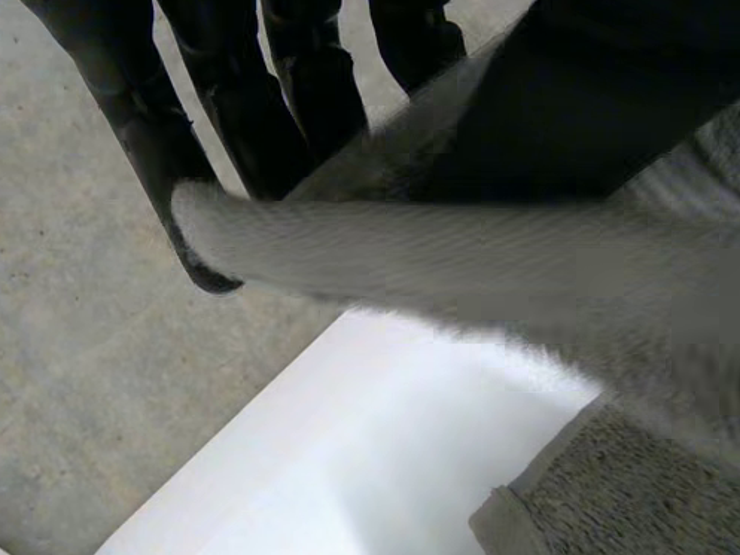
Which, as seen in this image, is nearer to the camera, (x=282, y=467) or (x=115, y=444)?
(x=282, y=467)

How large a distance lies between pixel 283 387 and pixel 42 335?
19.7cm

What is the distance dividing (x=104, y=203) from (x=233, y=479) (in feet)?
0.797

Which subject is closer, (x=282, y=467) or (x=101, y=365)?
(x=282, y=467)

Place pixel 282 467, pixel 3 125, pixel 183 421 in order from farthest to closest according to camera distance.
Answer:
pixel 183 421 > pixel 3 125 > pixel 282 467

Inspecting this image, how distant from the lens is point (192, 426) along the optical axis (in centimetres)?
51.5

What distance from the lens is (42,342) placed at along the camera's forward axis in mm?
476

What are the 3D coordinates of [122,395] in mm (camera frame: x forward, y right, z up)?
(497, -208, -99)

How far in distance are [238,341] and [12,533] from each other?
237mm

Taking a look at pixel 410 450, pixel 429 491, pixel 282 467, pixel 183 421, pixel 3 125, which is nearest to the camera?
pixel 429 491

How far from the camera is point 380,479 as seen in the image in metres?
0.288

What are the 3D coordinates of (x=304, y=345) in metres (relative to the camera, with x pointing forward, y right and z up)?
(0.535, -0.059, -0.063)

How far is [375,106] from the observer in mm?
531

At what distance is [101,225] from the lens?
0.478 m

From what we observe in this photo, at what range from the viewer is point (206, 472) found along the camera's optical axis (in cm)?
46.1

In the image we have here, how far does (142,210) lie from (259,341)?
0.149 m

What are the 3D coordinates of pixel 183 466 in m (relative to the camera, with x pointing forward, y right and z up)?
(0.512, -0.162, -0.165)

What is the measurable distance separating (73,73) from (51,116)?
0.038 metres

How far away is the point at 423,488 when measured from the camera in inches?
10.20

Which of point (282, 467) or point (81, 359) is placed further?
point (81, 359)

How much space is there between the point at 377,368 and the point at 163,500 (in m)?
0.229

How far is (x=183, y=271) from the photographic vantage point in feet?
1.638

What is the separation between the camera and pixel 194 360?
510 mm
